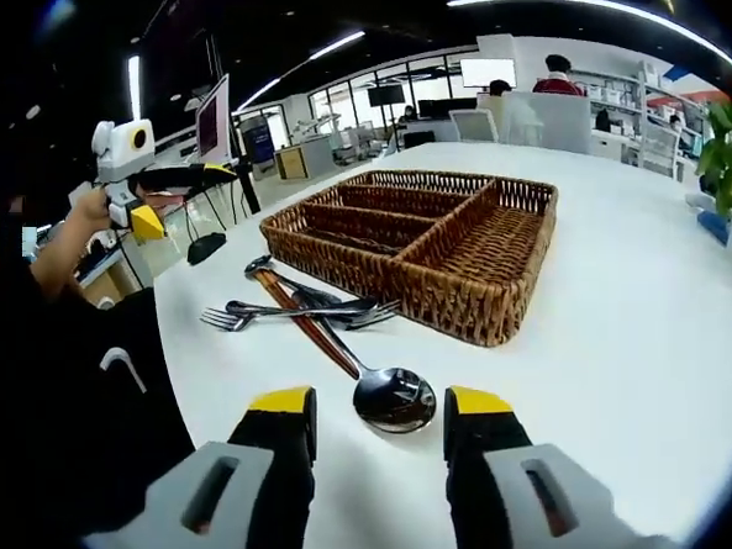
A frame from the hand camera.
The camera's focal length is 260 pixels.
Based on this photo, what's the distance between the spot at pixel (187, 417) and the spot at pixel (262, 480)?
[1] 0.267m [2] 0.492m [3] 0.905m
1

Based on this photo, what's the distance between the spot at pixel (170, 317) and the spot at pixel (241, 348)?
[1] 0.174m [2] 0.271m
1

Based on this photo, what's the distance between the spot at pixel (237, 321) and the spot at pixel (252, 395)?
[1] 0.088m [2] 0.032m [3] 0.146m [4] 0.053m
3

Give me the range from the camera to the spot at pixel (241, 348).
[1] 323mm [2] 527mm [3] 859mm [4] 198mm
1

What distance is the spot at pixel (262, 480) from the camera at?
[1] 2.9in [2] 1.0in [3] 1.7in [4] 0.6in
3

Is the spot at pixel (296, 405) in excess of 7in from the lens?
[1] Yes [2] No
2

